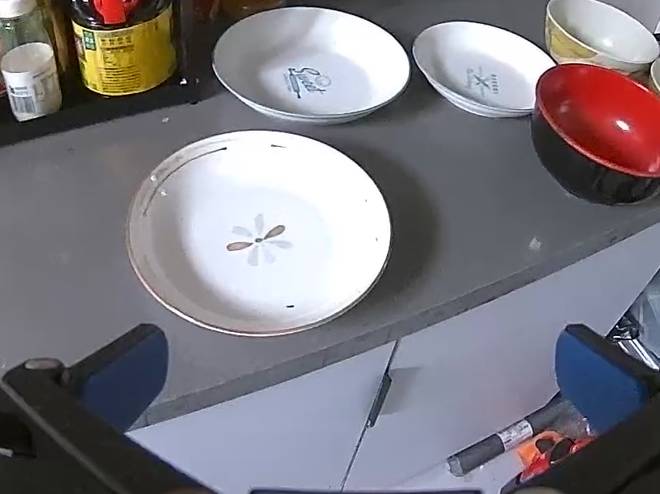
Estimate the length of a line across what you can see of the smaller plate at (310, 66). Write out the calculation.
True span ≈ 20.1 cm
Edges: (213, 65), (409, 65)
Span in the image = 409 - 213 = 196 px
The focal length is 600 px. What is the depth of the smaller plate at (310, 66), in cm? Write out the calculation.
Distance from the camera = focal length × true span / span in the image = 600 × 20.1 / 196 = 61.5 cm
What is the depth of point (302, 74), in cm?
63.6
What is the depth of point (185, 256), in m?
0.451
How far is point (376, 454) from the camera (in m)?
0.759
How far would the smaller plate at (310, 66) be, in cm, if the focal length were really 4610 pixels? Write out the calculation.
Distance from the camera = focal length × true span / span in the image = 4610 × 20.1 / 196 = 472.8 cm
